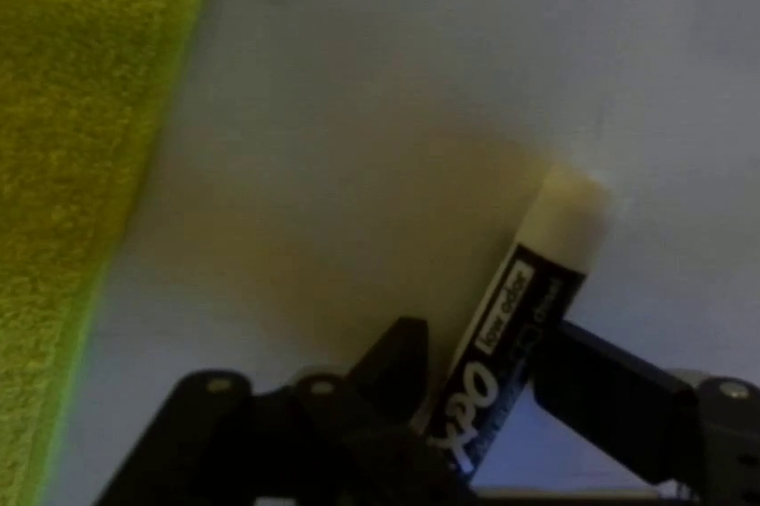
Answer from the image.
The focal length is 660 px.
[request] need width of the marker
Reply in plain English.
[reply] The physical width of the marker comes out to 1.5 centimeters.
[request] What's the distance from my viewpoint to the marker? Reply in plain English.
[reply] The distance between the lens and the marker is 13.7 centimeters.
